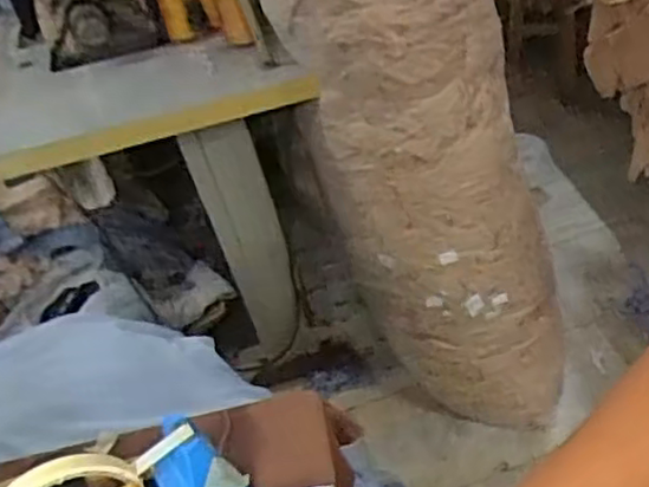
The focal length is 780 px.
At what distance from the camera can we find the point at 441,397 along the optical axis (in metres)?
1.606

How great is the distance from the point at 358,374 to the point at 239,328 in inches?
11.41

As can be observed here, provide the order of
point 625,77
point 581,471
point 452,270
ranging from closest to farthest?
point 581,471 < point 452,270 < point 625,77

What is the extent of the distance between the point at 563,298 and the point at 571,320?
0.071 m

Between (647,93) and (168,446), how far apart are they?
4.769ft

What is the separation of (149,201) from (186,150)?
622 mm

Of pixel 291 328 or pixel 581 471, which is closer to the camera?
pixel 581 471

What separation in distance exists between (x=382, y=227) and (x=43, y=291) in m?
0.823

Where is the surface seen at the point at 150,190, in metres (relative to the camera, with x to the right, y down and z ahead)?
(-0.401, -0.114, 2.072)

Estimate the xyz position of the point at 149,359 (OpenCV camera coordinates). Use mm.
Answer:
(-187, 133, 920)

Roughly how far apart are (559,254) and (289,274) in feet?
2.313

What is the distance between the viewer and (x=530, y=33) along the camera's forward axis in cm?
239.2

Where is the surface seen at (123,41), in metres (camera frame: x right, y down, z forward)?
(-0.318, -0.326, 1.480)

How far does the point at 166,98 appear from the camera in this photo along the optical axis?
4.709 ft

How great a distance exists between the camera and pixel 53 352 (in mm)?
921

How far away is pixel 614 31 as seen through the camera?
1.655 meters

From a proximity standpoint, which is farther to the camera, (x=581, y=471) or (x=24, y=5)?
(x=24, y=5)

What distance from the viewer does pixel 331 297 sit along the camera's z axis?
2.031 meters

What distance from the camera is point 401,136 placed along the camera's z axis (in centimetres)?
126.7

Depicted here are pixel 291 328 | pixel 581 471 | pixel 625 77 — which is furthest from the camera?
pixel 291 328

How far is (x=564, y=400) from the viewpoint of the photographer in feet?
5.543

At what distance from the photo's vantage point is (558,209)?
2091mm

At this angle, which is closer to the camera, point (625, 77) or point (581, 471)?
point (581, 471)
